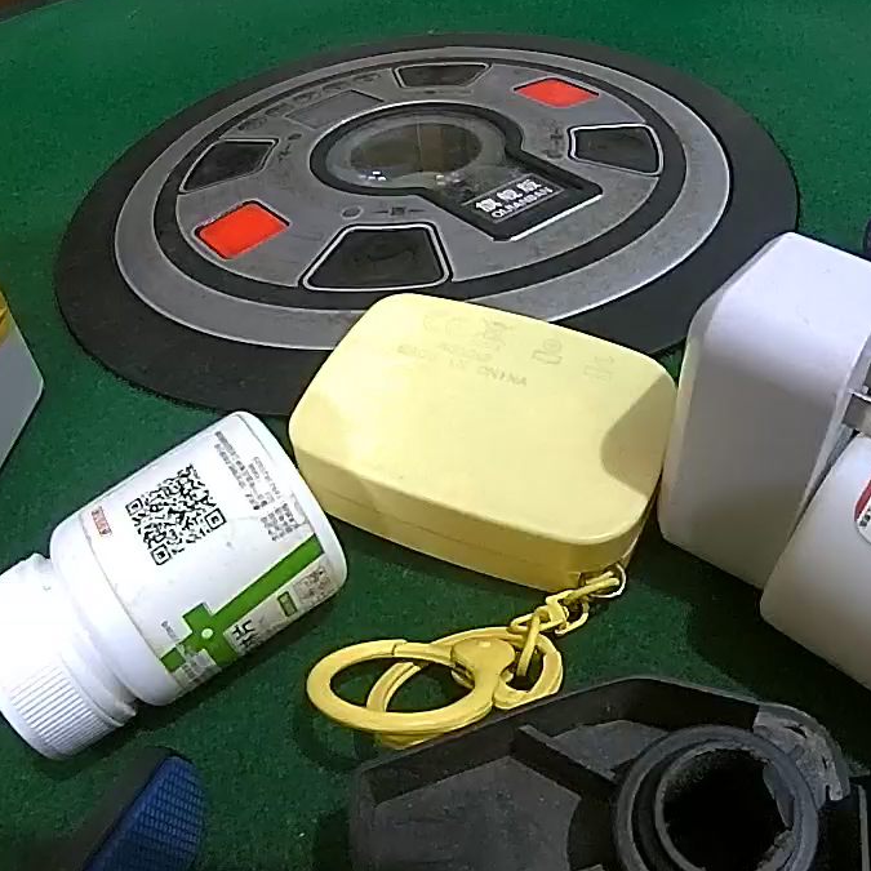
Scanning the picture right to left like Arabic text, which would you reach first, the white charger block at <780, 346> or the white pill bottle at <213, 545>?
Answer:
the white charger block
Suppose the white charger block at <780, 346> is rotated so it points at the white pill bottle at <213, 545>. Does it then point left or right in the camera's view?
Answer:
left
